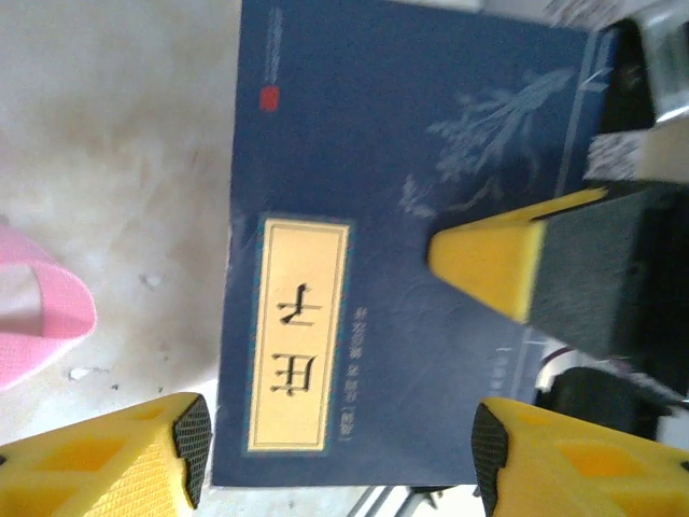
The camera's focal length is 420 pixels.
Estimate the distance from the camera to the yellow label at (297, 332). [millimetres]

158mm

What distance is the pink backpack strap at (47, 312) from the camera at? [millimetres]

173mm

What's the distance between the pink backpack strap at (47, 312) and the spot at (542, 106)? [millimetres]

210mm

